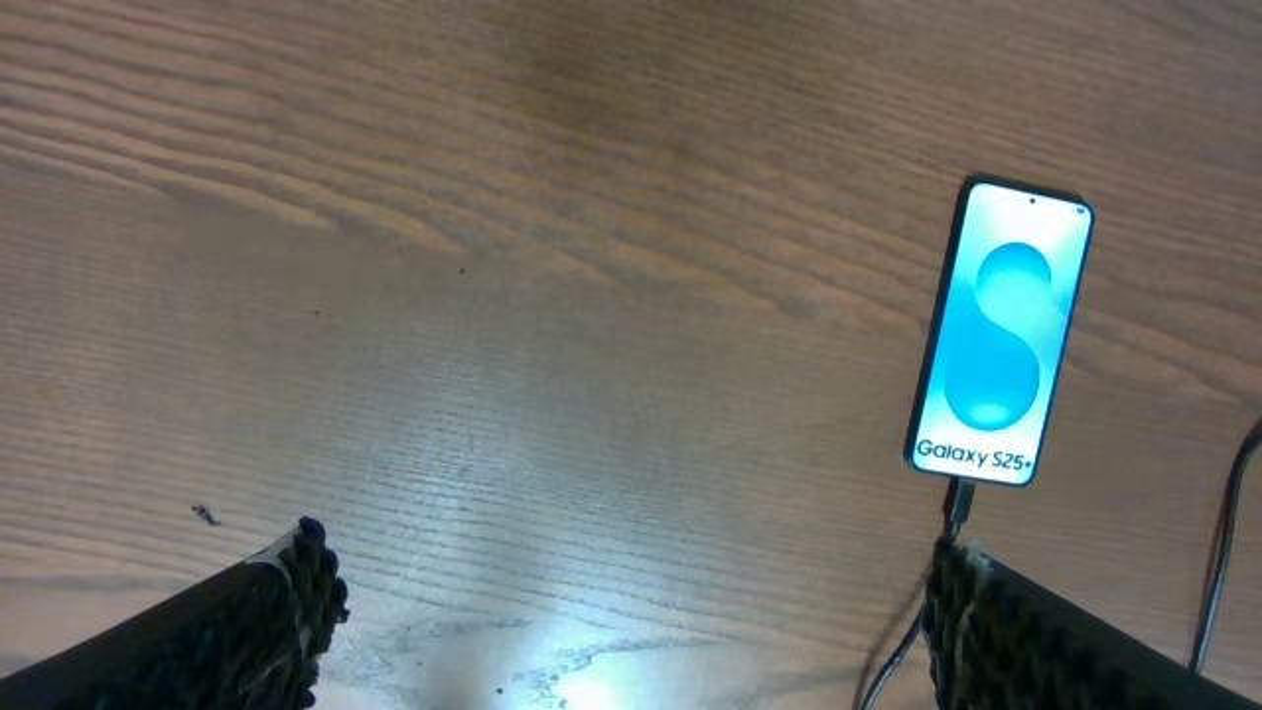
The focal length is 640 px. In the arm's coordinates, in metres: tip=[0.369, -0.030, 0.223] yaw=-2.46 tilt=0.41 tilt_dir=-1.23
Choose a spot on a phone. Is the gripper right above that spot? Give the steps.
Phone: pixel (1014, 265)
Going straight down, the gripper lands at: (567, 392)
Error right in the picture ≈ 0.235 m
Error up in the picture ≈ 0.069 m
Picture right, in the arm's axes = (cos(yaw), sin(yaw)) = (cos(-2.46), sin(-2.46)) = (-0.777, -0.630)
Picture up, in the arm's axes = (-sin(yaw), cos(yaw)) = (0.630, -0.777)
Move = error right * picture right + error up * picture up = 0.235 * (-0.777, -0.630) + 0.069 * (0.630, -0.777) = (-0.139, -0.202) m
Target = tip + move = (0.369, -0.030) + (-0.139, -0.202) = (0.230, -0.232) m
Length of the move = sqrt((-0.139)^2 + (-0.202)^2) = 0.245 m
Lined up (within 0.02 m)? 0.245 >= 0.02, so no
